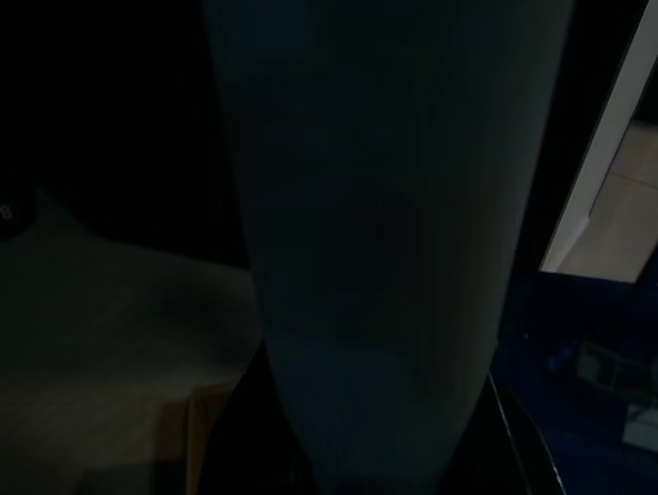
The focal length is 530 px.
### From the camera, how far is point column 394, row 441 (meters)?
~0.060 meters

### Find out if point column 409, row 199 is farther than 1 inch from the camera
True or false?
true

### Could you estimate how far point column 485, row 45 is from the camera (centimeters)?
~4.7 centimeters

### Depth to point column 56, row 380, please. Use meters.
~0.887 meters

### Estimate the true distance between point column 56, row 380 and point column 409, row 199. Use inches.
~38.9 inches

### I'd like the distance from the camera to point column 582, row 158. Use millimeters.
~759 millimeters

